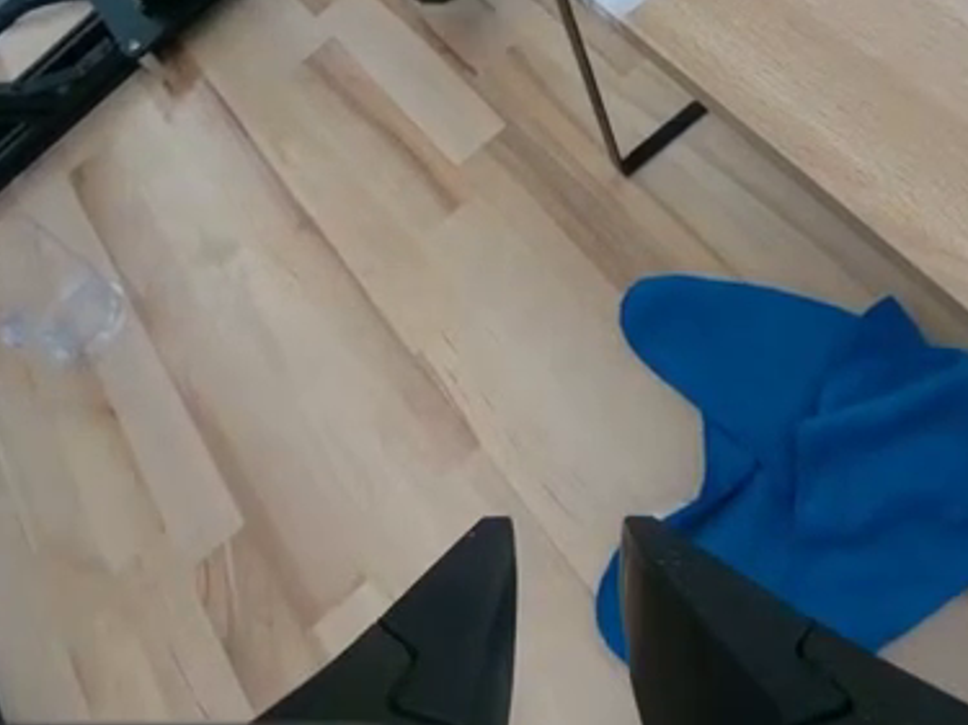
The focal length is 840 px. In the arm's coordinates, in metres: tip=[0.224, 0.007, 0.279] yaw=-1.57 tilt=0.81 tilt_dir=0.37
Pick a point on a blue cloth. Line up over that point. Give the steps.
Blue cloth: at (894, 465)
Where the gripper would land: (767, 685)
Error right in the picture: about 0.064 m
Error up in the picture: about 0.088 m
Picture right, in the arm's axes = (cos(yaw), sin(yaw)) = (cos(-1.57), sin(-1.57)) = (0.001, -1.000)
Picture up, in the arm's axes = (-sin(yaw), cos(yaw)) = (1.000, 0.001)
Move = error right * picture right + error up * picture up = 0.064 * (0.001, -1.000) + 0.088 * (1.000, 0.001) = (0.088, -0.064) m
New position = tip + move = (0.224, 0.007) + (0.088, -0.064) = (0.312, -0.057) m
Length of the move = sqrt(0.088^2 + (-0.064)^2) = 0.109 m
Already lined up (within 0.02 m)? 0.109 >= 0.02, so no
